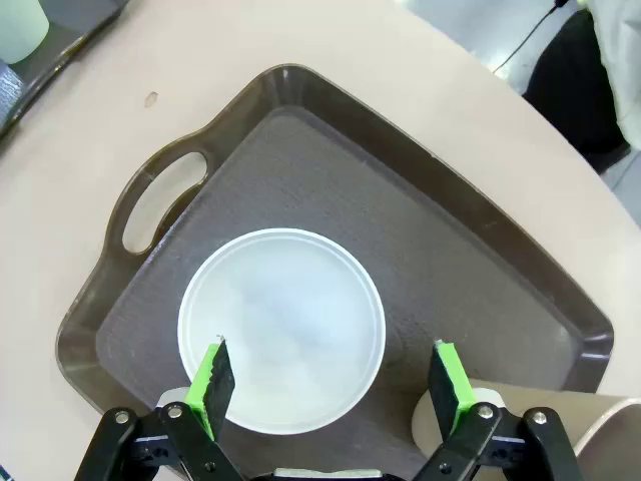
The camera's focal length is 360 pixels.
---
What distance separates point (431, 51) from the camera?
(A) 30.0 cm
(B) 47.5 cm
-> A
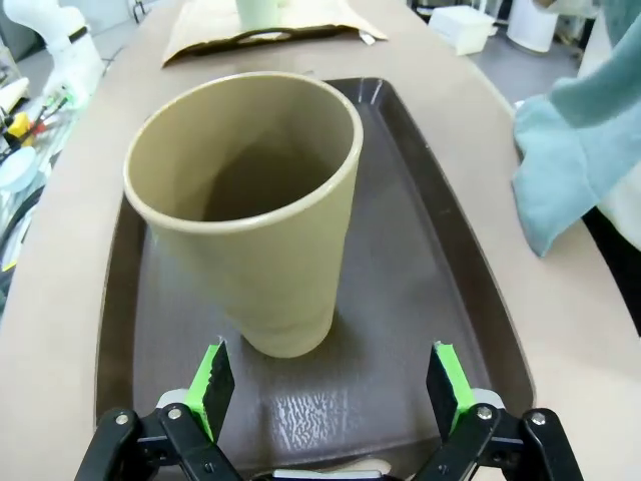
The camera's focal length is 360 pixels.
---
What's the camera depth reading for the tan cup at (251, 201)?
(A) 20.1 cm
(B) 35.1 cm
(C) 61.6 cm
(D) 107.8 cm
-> A
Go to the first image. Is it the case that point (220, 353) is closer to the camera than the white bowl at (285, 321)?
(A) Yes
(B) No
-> A
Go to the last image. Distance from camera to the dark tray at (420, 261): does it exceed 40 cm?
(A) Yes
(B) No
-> B
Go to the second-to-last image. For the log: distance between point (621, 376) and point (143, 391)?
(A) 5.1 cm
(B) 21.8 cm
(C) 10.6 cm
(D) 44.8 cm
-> D
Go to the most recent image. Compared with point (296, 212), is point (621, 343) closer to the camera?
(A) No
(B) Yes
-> A
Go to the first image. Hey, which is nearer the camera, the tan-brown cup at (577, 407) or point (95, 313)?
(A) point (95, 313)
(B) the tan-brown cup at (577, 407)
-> B
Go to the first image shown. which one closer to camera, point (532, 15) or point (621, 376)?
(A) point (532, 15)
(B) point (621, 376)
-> B
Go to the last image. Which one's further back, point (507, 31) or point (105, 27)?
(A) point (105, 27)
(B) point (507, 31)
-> A
